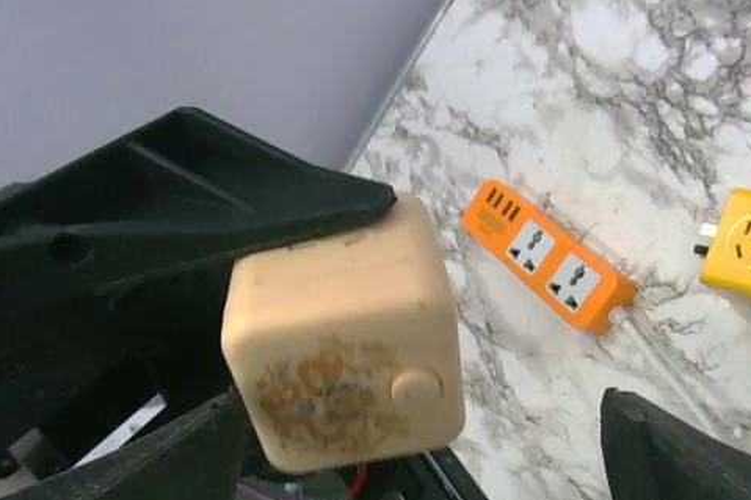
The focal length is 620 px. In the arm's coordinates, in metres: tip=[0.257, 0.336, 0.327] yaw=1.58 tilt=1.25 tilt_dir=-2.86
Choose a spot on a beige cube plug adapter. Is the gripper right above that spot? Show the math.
Beige cube plug adapter: pixel (342, 322)
Spot straight below the gripper: (469, 415)
Error right in the image ≈ -0.007 m
Error up in the image ≈ 0.018 m
Image right, in the arm's axes = (cos(yaw), sin(yaw)) = (cos(1.58), sin(1.58)) = (-0.009, 1.000)
Image up, in the arm's axes = (-sin(yaw), cos(yaw)) = (-1.000, -0.009)
Move = error right × image right + error up × image up = -0.007 × (-0.009, 1.000) + 0.018 × (-1.000, -0.009) = (-0.018, -0.007) m
New position = tip + move = (0.257, 0.336) + (-0.018, -0.007) = (0.239, 0.329) m
Distance to move = √((-0.018)² + (-0.007)²) = 0.019 m
Lined up (within 0.02 m)? 0.019 < 0.02, so yes
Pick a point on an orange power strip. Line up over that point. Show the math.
Orange power strip: pixel (568, 276)
Spot straight below the gripper: (469, 415)
Error right in the image ≈ -0.105 m (measured in the arm's xy plane; from this camera angle, the point appears right of the landing spot)
Error up in the image ≈ 0.140 m
Image right, in the arm's axes = (cos(yaw), sin(yaw)) = (cos(1.58), sin(1.58)) = (-0.009, 1.000)
Image up, in the arm's axes = (-sin(yaw), cos(yaw)) = (-1.000, -0.009)
Move = error right × image right + error up × image up = -0.105 × (-0.009, 1.000) + 0.140 × (-1.000, -0.009) = (-0.139, -0.106) m
New position = tip + move = (0.257, 0.336) + (-0.139, -0.106) = (0.118, 0.230) m
Distance to move = √((-0.139)² + (-0.106)²) = 0.175 m
Lined up before moving (within 0.02 m)? 0.175 ≥ 0.02, so no
